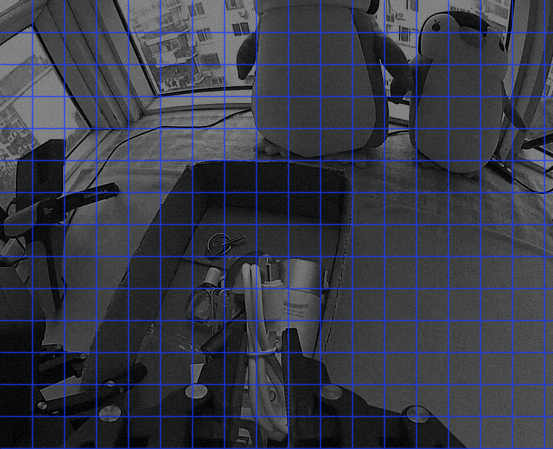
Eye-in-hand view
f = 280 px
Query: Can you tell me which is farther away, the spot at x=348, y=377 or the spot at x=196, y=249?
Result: the spot at x=196, y=249
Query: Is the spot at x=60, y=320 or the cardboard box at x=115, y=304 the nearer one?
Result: the cardboard box at x=115, y=304
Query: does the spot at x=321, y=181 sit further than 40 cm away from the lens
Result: no
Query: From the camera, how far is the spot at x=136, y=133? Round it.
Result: 51 cm
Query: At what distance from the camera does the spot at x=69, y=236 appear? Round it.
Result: 36 cm
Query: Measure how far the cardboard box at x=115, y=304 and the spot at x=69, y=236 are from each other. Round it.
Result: 24 cm
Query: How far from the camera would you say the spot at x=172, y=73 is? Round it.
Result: 50 cm
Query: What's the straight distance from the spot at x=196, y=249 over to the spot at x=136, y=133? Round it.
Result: 36 cm
